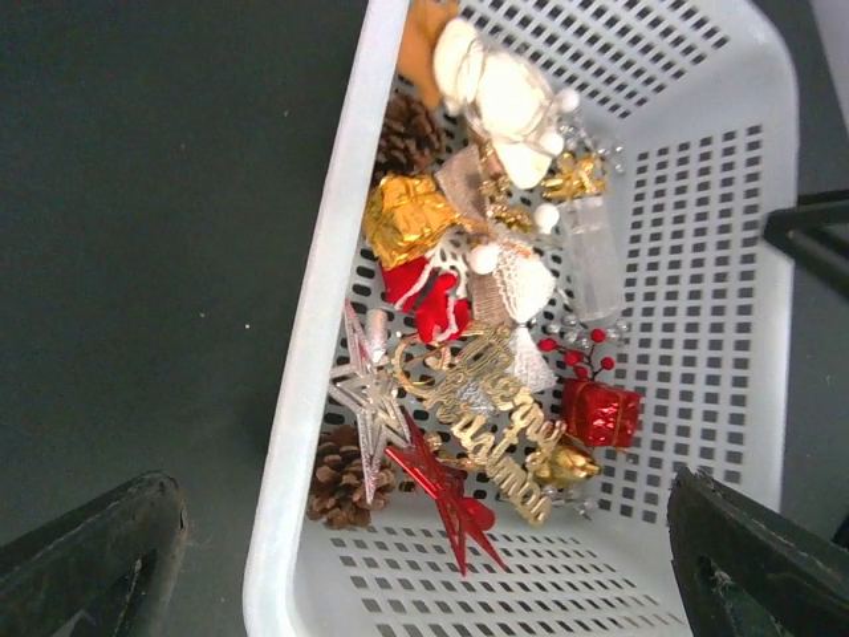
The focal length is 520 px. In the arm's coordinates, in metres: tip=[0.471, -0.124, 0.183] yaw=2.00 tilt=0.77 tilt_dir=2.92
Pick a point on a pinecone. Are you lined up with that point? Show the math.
Pinecone: at (337, 490)
Going straight down, the gripper lands at: (249, 437)
Error right in the picture ≈ 0.032 m
Error up in the picture ≈ -0.021 m
Picture right, in the arm's axes = (cos(yaw), sin(yaw)) = (cos(2.00), sin(2.00)) = (-0.416, 0.909)
Picture up, in the arm's axes = (-sin(yaw), cos(yaw)) = (-0.909, -0.416)
Move = error right × picture right + error up × picture up = 0.032 × (-0.416, 0.909) + (-0.021) × (-0.909, -0.416) = (0.006, 0.038) m
New position = tip + move = (0.471, -0.124) + (0.006, 0.038) = (0.477, -0.086) m
Length of the move = √(0.006² + 0.038²) = 0.038 m
Lined up (within 0.02 m)? 0.038 ≥ 0.02, so no
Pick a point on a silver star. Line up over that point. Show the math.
Silver star: at (364, 385)
Going straight down, the gripper lands at: (249, 437)
Error right in the picture ≈ 0.047 m
Error up in the picture ≈ 0.025 m
Picture right, in the arm's axes = (cos(yaw), sin(yaw)) = (cos(2.00), sin(2.00)) = (-0.416, 0.909)
Picture up, in the arm's axes = (-sin(yaw), cos(yaw)) = (-0.909, -0.416)
Move = error right × picture right + error up × picture up = 0.047 × (-0.416, 0.909) + 0.025 × (-0.909, -0.416) = (-0.042, 0.032) m
New position = tip + move = (0.471, -0.124) + (-0.042, 0.032) = (0.429, -0.092) m
Length of the move = √((-0.042)² + 0.032²) = 0.053 m
Lined up to begin with (within 0.02 m)? 0.053 ≥ 0.02, so no
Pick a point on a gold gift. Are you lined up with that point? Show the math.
Gold gift: at (407, 215)
Going straight down, the gripper lands at: (249, 437)
Error right in the picture ≈ 0.056 m
Error up in the picture ≈ 0.102 m
Picture right, in the arm's axes = (cos(yaw), sin(yaw)) = (cos(2.00), sin(2.00)) = (-0.416, 0.909)
Picture up, in the arm's axes = (-sin(yaw), cos(yaw)) = (-0.909, -0.416)
Move = error right × picture right + error up × picture up = 0.056 × (-0.416, 0.909) + 0.102 × (-0.909, -0.416) = (-0.116, 0.008) m
New position = tip + move = (0.471, -0.124) + (-0.116, 0.008) = (0.355, -0.116) m
Length of the move = √((-0.116)² + 0.008²) = 0.116 m
Lined up (within 0.02 m)? 0.116 ≥ 0.02, so no
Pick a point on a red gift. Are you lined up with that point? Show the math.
Red gift: at (600, 412)
Going straight down, the gripper lands at: (249, 437)
Error right in the picture ≈ 0.184 m
Error up in the picture ≈ 0.011 m
Picture right, in the arm's axes = (cos(yaw), sin(yaw)) = (cos(2.00), sin(2.00)) = (-0.416, 0.909)
Picture up, in the arm's axes = (-sin(yaw), cos(yaw)) = (-0.909, -0.416)
Move = error right × picture right + error up × picture up = 0.184 × (-0.416, 0.909) + 0.011 × (-0.909, -0.416) = (-0.087, 0.163) m
New position = tip + move = (0.471, -0.124) + (-0.087, 0.163) = (0.384, 0.039) m
Length of the move = √((-0.087)² + 0.163²) = 0.185 m
Lined up (within 0.02 m)? 0.185 ≥ 0.02, so no
